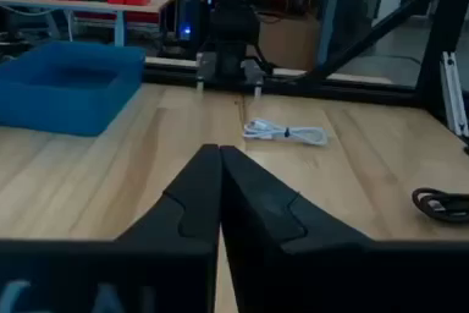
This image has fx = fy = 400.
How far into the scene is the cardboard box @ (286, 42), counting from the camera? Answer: About 243.7 centimeters from the camera.
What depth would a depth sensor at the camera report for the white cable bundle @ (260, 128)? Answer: Approximately 57.9 centimeters.
